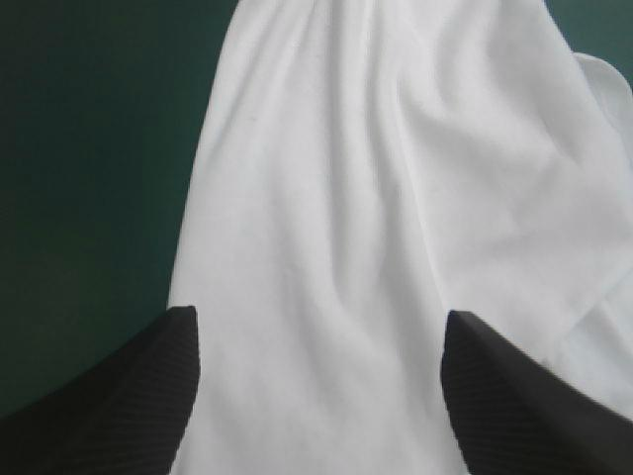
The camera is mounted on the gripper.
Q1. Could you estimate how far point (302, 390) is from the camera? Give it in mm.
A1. 276mm

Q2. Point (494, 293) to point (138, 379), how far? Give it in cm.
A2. 23cm

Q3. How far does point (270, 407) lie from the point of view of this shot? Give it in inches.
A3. 11in

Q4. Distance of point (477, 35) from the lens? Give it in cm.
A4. 30cm

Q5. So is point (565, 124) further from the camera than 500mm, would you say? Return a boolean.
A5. false

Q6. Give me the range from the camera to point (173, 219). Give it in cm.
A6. 30cm

